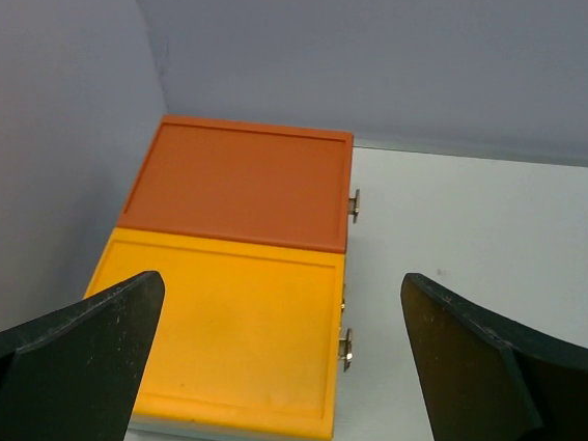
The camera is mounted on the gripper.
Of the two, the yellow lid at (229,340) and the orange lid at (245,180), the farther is the orange lid.
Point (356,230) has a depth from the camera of 67.6 cm.
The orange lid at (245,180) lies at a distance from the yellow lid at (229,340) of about 17.4 cm.
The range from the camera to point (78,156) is 52.1 cm.
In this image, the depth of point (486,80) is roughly 68.3 cm.
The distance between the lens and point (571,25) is 58.9 cm.
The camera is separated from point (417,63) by 67.1 cm.
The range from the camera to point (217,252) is 38.7 cm.
